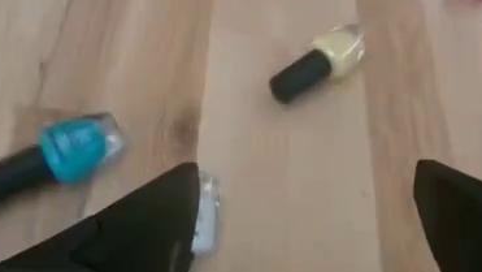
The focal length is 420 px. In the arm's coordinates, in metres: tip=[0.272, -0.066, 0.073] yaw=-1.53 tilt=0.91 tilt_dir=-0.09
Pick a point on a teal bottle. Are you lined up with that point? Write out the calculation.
Teal bottle: pixel (51, 158)
Where the gripper would land if lowered straight down: (263, 250)
Gap right in the image ≈ -0.090 m
Gap up in the image ≈ 0.028 m
Image right, in the arm's axes = (cos(yaw), sin(yaw)) = (cos(-1.53), sin(-1.53)) = (0.041, -0.999)
Image up, in the arm's axes = (-sin(yaw), cos(yaw)) = (0.999, 0.041)
Move = gap right * image right + gap up * image up = -0.090 * (0.041, -0.999) + 0.028 * (0.999, 0.041) = (0.024, 0.091) m
Goal = tip + move = (0.272, -0.066) + (0.024, 0.091) = (0.296, 0.025) m
Distance to move = sqrt(0.024^2 + 0.091^2) = 0.094 m
Lined up (within 0.02 m)? 0.094 >= 0.02, so no
